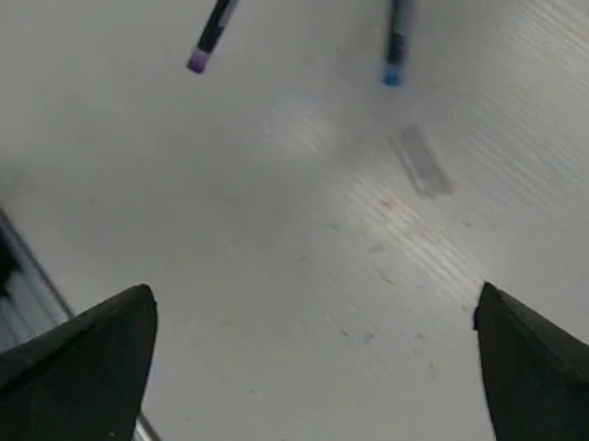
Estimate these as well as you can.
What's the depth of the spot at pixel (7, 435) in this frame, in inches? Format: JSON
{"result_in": 3.5}

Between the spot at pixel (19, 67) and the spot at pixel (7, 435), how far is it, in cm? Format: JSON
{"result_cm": 55.9}

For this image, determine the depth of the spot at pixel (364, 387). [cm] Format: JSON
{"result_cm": 37.9}

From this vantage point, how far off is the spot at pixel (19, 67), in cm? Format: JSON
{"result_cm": 58.4}

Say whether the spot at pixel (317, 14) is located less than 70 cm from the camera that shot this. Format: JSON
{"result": true}

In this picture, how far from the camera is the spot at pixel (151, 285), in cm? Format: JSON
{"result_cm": 48.4}

